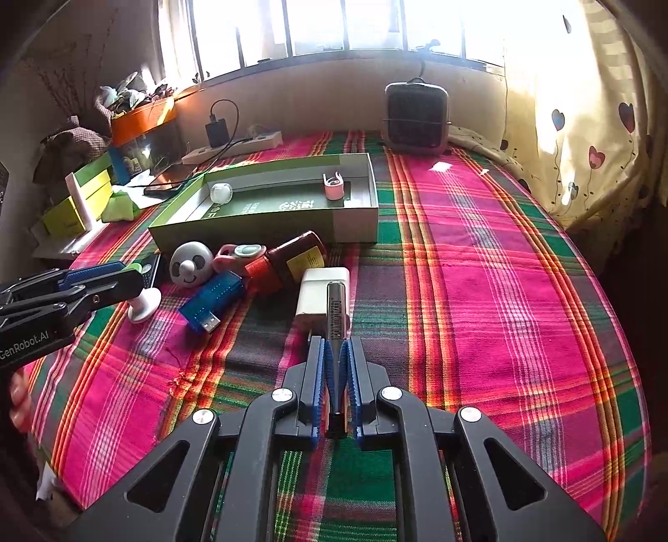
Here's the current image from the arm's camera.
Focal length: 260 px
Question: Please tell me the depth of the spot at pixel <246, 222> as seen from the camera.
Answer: roughly 21.7 centimeters

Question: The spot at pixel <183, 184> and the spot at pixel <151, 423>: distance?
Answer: roughly 43.1 centimeters

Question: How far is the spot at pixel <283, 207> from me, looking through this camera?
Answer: roughly 28.5 centimeters

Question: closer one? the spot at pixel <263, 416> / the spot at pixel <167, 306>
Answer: the spot at pixel <263, 416>

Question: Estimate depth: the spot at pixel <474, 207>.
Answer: roughly 26.2 centimeters

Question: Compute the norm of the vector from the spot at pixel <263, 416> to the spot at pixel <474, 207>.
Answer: roughly 30.0 centimeters

